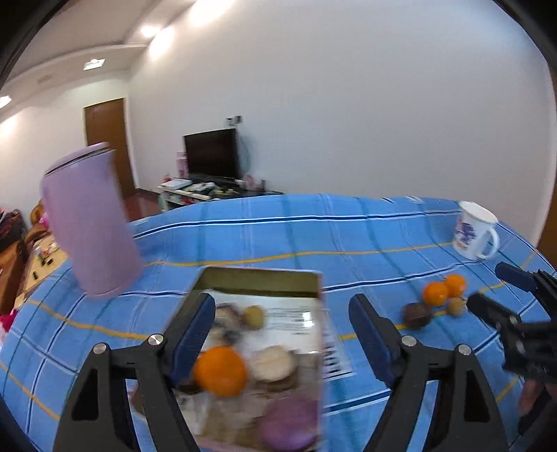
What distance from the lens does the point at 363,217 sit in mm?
394

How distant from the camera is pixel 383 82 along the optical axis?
0.928 m

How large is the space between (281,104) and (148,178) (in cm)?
287.8

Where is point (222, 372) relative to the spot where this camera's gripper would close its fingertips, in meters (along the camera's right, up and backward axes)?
(-0.047, -0.073, -0.013)

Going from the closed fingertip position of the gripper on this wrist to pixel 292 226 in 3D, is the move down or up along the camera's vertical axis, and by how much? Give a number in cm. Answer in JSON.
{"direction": "up", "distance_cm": 5.8}

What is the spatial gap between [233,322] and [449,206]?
543 millimetres

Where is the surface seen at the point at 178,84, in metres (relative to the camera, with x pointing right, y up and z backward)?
(-1.223, 1.843, -1.825)

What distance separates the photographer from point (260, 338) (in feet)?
0.705

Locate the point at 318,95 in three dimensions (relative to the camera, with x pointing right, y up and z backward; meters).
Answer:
(0.253, 0.980, -1.195)

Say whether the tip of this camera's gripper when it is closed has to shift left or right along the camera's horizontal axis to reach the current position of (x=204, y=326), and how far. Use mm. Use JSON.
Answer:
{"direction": "left", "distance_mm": 37}

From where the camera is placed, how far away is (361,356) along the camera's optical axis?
0.186 m

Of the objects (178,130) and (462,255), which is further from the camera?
(178,130)

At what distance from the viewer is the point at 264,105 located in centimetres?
144.2

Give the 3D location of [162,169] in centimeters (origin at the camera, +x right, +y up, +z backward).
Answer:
(-175.6, 104.2, -269.0)

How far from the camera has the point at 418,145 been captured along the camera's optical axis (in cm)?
100.1

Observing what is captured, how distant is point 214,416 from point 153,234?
1.137 ft

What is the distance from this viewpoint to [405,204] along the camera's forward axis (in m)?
0.406

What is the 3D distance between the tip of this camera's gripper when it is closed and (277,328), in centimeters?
11.7

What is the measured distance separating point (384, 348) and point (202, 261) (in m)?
0.316

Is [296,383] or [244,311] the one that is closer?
[296,383]

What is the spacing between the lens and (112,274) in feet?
0.825

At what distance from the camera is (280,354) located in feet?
0.531

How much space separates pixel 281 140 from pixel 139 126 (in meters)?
2.948

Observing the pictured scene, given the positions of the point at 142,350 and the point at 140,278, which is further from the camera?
the point at 140,278

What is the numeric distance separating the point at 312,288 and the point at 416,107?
1.304m

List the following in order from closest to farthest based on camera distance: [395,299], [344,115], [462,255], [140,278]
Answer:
[395,299] → [140,278] → [462,255] → [344,115]

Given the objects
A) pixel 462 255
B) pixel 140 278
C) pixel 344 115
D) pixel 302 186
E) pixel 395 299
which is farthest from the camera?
pixel 302 186
